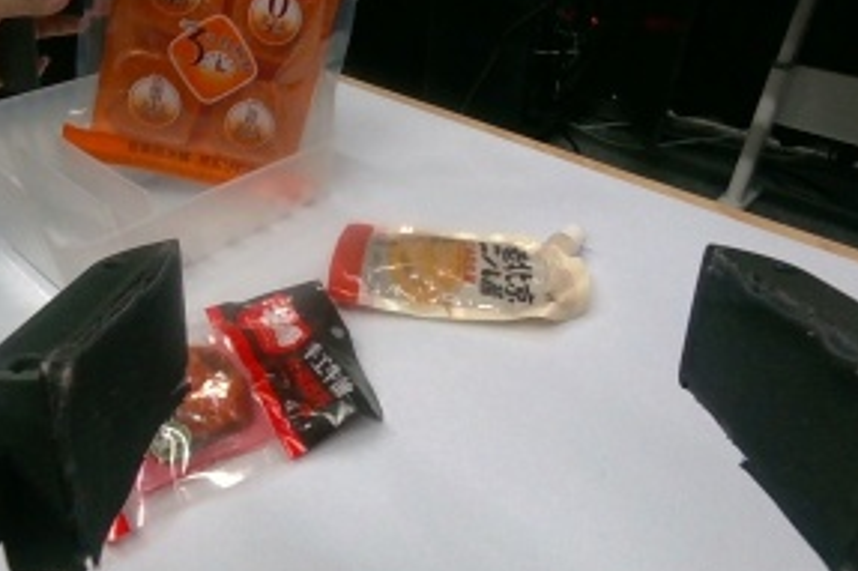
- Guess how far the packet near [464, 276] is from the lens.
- 40.5 cm from the camera.
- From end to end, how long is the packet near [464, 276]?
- 16.2 cm end to end.
